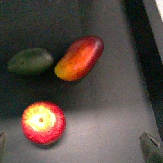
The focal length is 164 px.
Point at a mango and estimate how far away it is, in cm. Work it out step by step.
Location: (78, 58)
Endpoints: (64, 80), (96, 36)
Apparent size = √((96 − 64)² + (80 − 36)²) = 54 px
Physical size ≈ 11.6 cm
Distance from the camera = focal length × physical size ÷ apparent size = 164 × 11.6 ÷ 54 = 35.2 cm
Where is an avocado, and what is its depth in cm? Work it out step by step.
Location: (30, 62)
Endpoints: (8, 61), (53, 61)
Apparent size = 53 − 8 = 45 px
Physical size ≈ 9.6 cm
Distance from the camera = focal length × physical size ÷ apparent size = 164 × 9.6 ÷ 45 = 35.0 cm
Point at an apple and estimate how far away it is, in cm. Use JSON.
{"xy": [43, 122], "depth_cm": 27.2}
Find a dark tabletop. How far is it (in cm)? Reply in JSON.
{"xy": [120, 123], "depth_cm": 33.7}
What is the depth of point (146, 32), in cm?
33.8
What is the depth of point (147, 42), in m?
0.337
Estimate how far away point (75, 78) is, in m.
0.340
